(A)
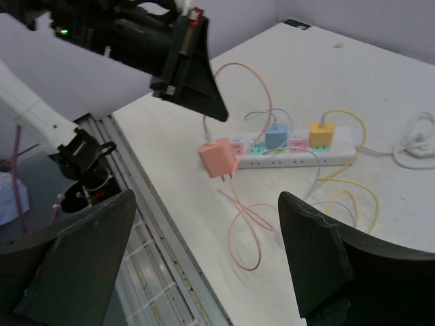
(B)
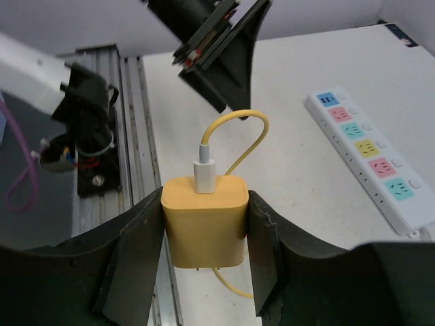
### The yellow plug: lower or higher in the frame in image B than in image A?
lower

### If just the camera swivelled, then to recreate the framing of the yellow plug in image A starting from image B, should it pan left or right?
left

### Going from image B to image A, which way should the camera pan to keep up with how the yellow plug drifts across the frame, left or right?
right

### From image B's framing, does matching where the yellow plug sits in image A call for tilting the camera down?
yes

